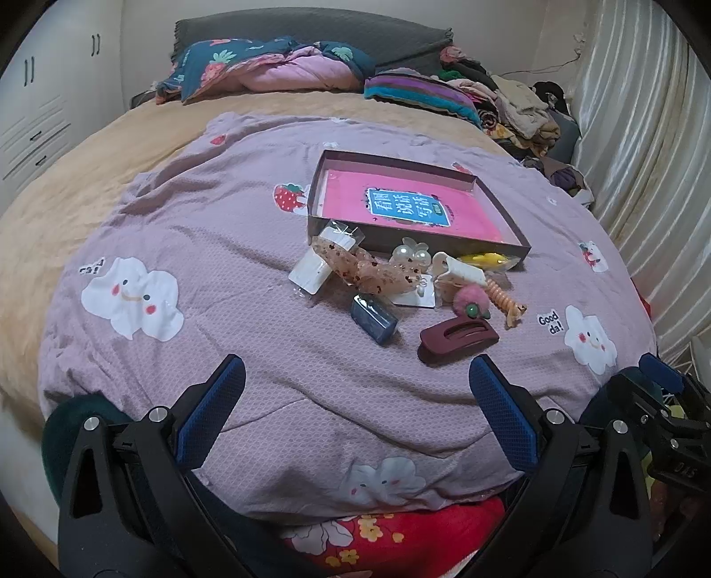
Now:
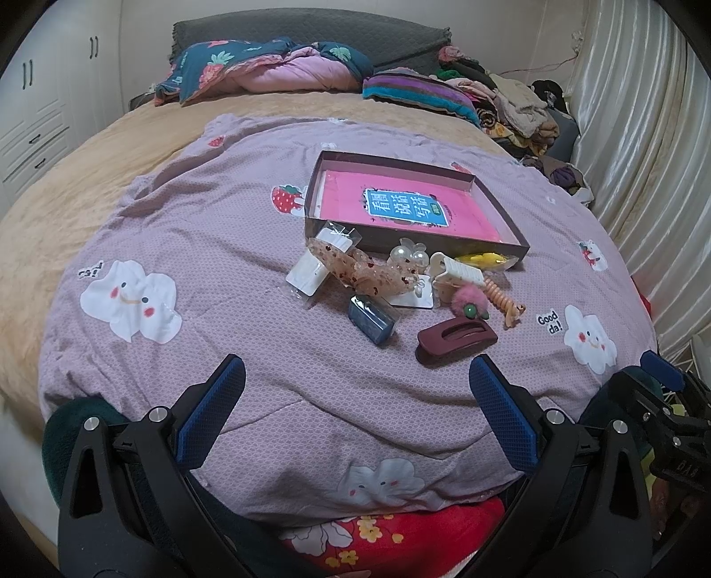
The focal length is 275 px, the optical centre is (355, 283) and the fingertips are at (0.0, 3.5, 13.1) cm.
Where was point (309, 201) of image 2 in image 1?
[311, 200]
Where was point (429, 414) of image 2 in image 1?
[431, 413]
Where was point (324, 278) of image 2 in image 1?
[327, 277]
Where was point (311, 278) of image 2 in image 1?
[314, 276]
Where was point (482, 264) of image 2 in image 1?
[484, 264]
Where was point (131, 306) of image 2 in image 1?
[133, 303]
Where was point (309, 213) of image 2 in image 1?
[311, 211]
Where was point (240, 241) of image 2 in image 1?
[242, 238]
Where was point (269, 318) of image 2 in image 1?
[271, 316]
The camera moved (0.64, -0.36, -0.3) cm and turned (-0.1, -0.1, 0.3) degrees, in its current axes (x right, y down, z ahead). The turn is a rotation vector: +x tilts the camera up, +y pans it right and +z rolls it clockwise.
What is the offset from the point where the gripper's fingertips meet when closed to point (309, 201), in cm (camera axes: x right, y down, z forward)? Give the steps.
Match in image 1: (311, 200)
Lens distortion: small
With the camera's turn undone = (311, 200) rotated by (0.1, 0.1, -0.3) degrees = (311, 200)
Shift in x = 311 - 309 = 2 px, too small to triangulate
Depth by eye ≈ 33.1 cm
Right of the camera ≈ -5.8 cm
Down from the camera ≈ -10.3 cm
From the fingertips = (right, down, depth) - fingertips = (-5.8, -10.3, 33.1) - (0.0, 3.5, 13.1) = (-5.8, -13.8, 20.0) cm
Would closing now pinch that exact spot? no
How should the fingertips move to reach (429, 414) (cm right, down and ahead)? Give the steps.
Match in image 1: (431, 413)
Lens distortion: too large to triangulate
Depth by eye ≈ 21.2 cm
Right of the camera ≈ 6.5 cm
Down from the camera ≈ 11.4 cm
From the fingertips = (right, down, depth) - fingertips = (6.5, 11.4, 21.2) - (0.0, 3.5, 13.1) = (6.5, 7.9, 8.1) cm
Would closing now pinch that exact spot? no
